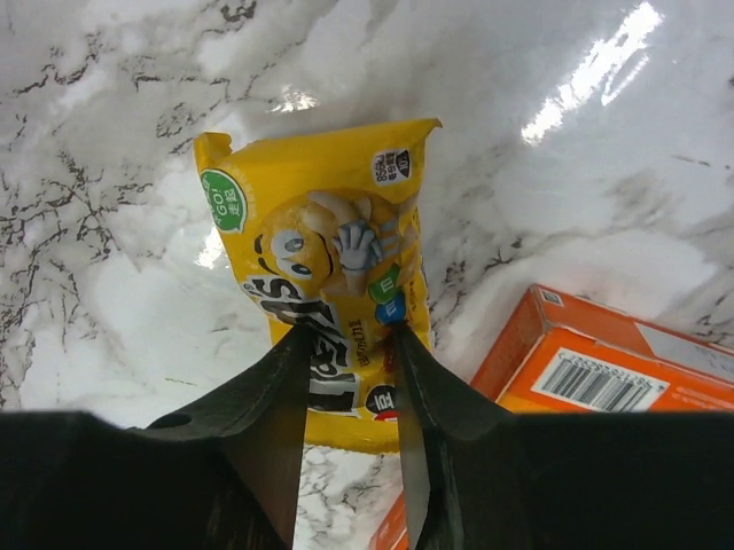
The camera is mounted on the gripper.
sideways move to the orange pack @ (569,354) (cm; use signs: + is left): -6
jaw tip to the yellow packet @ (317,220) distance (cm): 5
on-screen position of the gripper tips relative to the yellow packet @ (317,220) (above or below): below
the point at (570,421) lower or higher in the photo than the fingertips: lower
